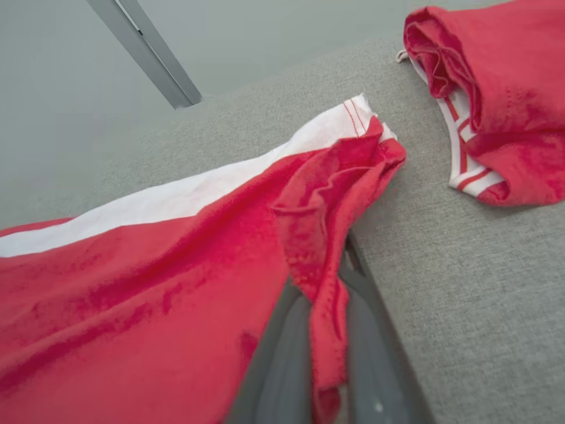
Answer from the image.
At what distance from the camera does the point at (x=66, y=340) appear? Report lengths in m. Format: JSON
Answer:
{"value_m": 0.151}
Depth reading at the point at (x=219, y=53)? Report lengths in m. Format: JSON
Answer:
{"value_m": 0.596}
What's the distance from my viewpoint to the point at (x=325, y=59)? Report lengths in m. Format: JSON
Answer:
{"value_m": 0.303}
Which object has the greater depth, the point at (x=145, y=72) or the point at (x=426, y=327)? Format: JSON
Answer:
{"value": "point at (x=145, y=72)"}
